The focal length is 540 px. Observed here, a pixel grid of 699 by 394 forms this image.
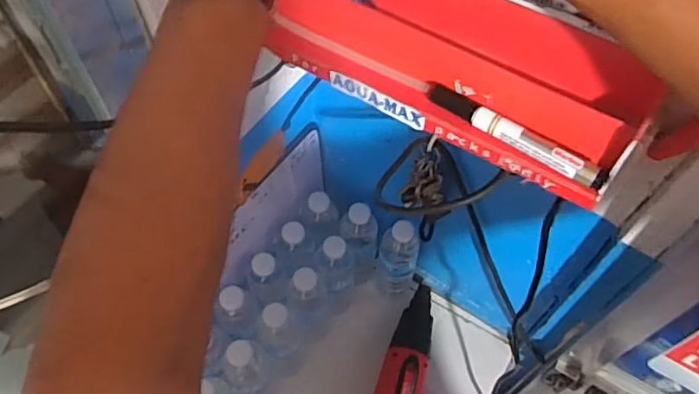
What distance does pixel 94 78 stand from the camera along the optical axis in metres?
0.426

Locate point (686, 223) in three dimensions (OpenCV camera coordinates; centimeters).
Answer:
(30.7, 2.5, 47.9)

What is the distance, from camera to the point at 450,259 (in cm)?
84.8

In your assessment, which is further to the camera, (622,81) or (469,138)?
(469,138)

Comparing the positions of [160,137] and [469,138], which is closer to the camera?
[160,137]

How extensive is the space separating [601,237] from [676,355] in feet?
0.539

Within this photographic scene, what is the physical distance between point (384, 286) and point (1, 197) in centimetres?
56.7

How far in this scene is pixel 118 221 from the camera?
0.280 meters

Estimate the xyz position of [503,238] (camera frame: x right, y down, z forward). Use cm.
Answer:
(20.1, 5.5, 69.3)

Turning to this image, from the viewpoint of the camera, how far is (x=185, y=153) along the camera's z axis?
29.1cm

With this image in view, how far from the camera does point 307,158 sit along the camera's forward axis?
0.779 m

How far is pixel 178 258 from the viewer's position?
286 millimetres

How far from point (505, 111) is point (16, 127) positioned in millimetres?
647

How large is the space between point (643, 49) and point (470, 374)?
0.704 meters

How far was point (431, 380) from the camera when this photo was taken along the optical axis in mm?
870

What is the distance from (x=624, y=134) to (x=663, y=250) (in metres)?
0.228

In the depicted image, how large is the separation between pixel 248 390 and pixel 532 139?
538mm

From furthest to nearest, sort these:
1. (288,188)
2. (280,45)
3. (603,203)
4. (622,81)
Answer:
(288,188), (603,203), (280,45), (622,81)

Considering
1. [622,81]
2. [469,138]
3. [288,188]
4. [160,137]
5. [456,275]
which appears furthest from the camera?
[456,275]

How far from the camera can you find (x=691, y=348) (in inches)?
22.68

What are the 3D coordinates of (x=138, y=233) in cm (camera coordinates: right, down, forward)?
(-10.6, 1.9, 27.9)

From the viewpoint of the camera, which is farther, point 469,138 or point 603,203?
point 603,203

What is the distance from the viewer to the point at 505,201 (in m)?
0.652
